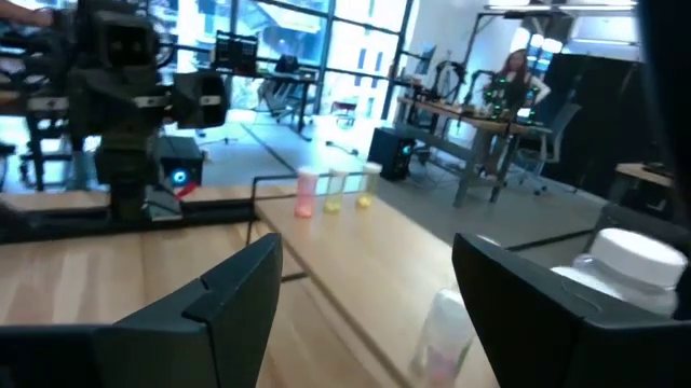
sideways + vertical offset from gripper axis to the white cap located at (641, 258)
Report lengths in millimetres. 187 mm right and 67 mm down.
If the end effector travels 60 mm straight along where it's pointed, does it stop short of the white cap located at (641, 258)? Yes.
